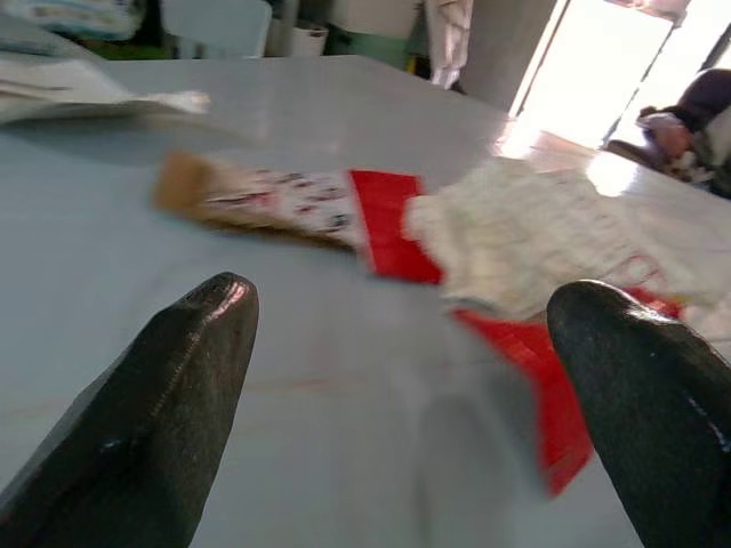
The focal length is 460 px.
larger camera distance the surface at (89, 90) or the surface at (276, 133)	surface at (276, 133)
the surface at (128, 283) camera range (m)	0.194
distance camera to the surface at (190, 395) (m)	0.067
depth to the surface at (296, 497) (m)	0.140
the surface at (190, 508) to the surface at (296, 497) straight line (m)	0.079
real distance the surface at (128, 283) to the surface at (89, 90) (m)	0.208
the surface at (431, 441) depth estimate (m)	0.168
